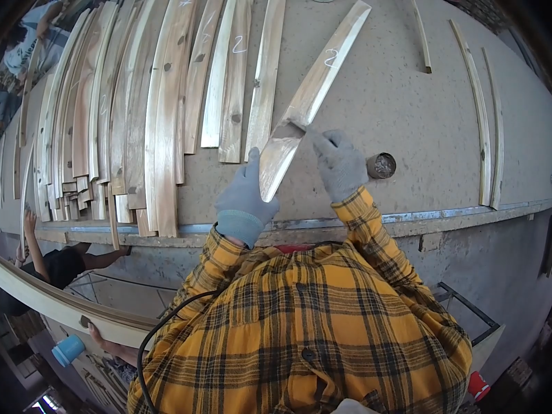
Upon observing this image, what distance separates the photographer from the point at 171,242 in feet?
1.668

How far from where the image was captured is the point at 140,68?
0.379m

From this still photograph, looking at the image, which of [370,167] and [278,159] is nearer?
[278,159]

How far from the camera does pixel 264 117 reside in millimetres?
440

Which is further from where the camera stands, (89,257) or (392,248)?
(89,257)

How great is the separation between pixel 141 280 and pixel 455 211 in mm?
1941

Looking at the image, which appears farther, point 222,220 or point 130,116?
point 130,116

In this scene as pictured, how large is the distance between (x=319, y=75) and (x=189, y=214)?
0.429 m

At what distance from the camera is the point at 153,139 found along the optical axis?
0.422 metres

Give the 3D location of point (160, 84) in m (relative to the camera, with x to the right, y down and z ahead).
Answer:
(-0.280, -0.305, 0.402)

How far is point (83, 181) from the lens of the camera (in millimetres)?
381

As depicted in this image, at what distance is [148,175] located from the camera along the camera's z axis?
435mm

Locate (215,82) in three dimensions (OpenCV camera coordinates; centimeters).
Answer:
(-14.5, -30.5, 43.6)

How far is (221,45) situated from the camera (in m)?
0.419

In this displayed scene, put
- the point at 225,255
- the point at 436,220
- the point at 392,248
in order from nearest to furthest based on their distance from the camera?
the point at 225,255 → the point at 392,248 → the point at 436,220

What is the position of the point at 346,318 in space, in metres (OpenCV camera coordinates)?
(0.071, 0.111, 0.183)

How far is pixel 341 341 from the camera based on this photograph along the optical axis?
164mm

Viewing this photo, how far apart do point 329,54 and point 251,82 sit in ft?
0.641

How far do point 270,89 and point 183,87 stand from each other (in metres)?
0.216

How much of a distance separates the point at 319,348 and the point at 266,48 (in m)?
0.577

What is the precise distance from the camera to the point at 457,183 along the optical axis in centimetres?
42.9

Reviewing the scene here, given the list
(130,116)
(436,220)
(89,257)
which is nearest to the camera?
(130,116)

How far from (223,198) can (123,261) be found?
67.09 inches
